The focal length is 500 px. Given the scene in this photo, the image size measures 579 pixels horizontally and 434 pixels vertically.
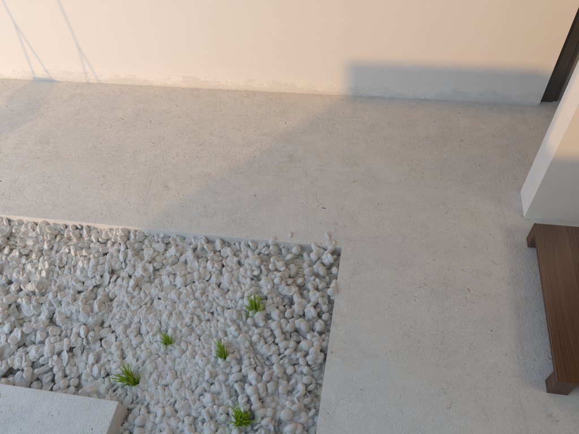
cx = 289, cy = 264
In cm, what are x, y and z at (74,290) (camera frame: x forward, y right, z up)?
(217, -93, -11)

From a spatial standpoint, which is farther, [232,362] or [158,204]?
[158,204]

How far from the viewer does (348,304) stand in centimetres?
202

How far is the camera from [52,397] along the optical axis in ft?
5.90

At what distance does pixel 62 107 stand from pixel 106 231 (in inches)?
41.6

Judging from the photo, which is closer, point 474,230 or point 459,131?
point 474,230

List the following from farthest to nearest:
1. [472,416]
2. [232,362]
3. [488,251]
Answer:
[488,251] > [232,362] > [472,416]

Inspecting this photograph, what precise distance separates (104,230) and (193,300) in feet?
2.08

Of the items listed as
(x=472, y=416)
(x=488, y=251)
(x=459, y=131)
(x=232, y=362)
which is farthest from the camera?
(x=459, y=131)

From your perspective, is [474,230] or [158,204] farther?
[158,204]

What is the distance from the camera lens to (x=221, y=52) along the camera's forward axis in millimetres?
2731

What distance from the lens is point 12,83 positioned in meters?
3.10

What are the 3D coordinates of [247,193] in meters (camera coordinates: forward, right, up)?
(2.42, -0.20, 0.34)

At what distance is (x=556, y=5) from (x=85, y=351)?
2.54 meters

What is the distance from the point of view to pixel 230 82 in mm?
2876

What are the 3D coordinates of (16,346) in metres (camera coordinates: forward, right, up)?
(2.01, -1.10, -0.33)

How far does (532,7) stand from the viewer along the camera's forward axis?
227cm

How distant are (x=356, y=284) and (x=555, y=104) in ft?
5.22

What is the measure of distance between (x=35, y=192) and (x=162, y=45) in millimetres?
1055

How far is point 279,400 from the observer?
6.02 feet

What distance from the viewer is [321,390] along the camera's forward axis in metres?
1.87

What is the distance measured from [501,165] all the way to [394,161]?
51 centimetres

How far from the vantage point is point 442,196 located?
2326 millimetres
